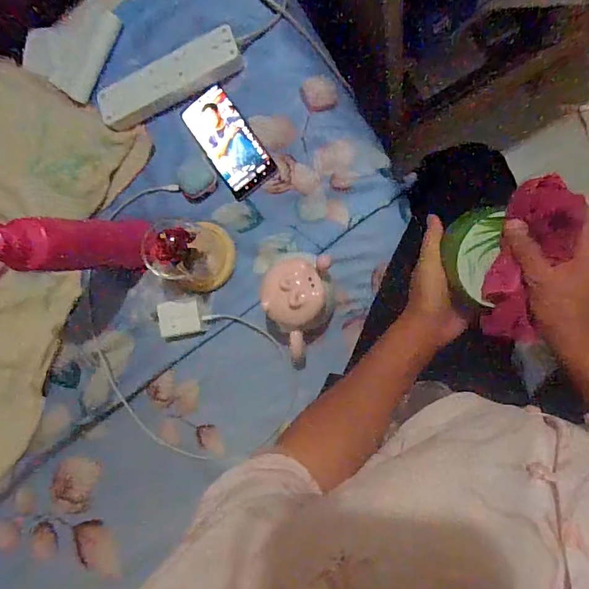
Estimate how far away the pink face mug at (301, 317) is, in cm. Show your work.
Edge pixels: (296, 253), (296, 367)
Real size parallel to the image plane: about 14.8 cm
Size in pixels = 367 - 253 = 114 px
Focal length: about 450 px
Distance = focal length * real size / size in pixels = 450 * 14.8 / 114 = 58.4 cm
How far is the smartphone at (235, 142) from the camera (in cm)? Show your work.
Edge pixels: (197, 98), (260, 187)
Real size parallel to the image plane: about 15.6 cm
Size in pixels = sqrt((260 - 197)^2 + (187 - 98)^2) = 109 px
Distance = focal length * real size / size in pixels = 450 * 15.6 / 109 = 64.4 cm
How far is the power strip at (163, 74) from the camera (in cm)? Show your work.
Edge pixels: (101, 116), (236, 45)
Real size parallel to the image plane: about 22.0 cm
Size in pixels = sqrt((236 - 101)^2 + (116 - 45)^2) = 153 px
Distance = focal length * real size / size in pixels = 450 * 22.0 / 153 = 64.7 cm
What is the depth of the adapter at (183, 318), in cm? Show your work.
Edge pixels: (157, 321), (203, 313)
Real size parallel to the image plane: about 6.7 cm
Size in pixels = sqrt((203 - 157)^2 + (321 - 313)^2) = 47 px
Distance = focal length * real size / size in pixels = 450 * 6.7 / 47 = 64.1 cm
